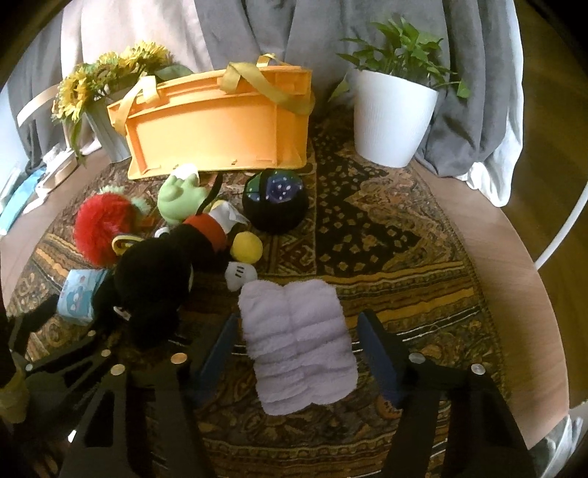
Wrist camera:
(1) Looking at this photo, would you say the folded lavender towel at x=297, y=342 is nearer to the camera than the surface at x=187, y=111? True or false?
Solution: True.
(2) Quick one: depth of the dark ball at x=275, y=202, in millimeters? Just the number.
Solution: 184
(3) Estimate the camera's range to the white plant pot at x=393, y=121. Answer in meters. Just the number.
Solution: 0.276
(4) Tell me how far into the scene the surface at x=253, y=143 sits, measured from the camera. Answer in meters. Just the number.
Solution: 0.273
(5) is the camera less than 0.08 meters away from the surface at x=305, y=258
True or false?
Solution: False.
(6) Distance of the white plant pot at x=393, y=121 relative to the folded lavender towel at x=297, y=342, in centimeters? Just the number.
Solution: 32.8
